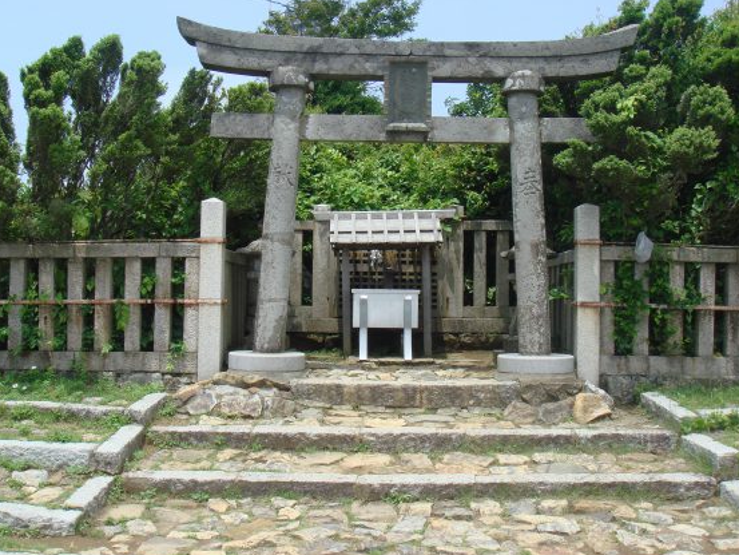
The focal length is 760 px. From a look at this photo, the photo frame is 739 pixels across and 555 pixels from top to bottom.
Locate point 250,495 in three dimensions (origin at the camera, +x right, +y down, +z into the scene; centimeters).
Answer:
(-95, 174, 605)

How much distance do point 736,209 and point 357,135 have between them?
451cm

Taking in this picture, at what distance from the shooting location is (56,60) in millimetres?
8768

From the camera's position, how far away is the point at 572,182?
33.0ft

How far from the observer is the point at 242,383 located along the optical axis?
8012 millimetres

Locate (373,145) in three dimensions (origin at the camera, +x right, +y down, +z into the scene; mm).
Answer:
(79, -2593, 14840)

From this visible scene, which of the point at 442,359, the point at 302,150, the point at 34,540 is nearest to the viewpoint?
the point at 34,540

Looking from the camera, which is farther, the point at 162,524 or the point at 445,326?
the point at 445,326

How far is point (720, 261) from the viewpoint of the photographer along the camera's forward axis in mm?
8476

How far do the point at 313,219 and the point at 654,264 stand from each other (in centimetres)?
496

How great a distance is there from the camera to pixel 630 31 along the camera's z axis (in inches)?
349

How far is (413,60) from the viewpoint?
8.98m

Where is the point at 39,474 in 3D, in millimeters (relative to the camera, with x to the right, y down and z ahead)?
(-2642, 1572, 6095)

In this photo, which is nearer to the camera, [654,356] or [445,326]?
[654,356]

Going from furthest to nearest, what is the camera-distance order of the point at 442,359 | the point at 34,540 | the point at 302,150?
the point at 302,150 → the point at 442,359 → the point at 34,540

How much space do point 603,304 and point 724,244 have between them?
1947 mm

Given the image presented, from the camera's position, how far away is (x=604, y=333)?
8.46 m

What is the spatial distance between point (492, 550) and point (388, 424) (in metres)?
2.40

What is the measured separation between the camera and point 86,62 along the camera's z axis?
8726 millimetres

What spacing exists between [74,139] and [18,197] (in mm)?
945

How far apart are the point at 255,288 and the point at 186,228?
132 cm

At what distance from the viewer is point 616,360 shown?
8436 millimetres

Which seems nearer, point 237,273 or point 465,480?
point 465,480
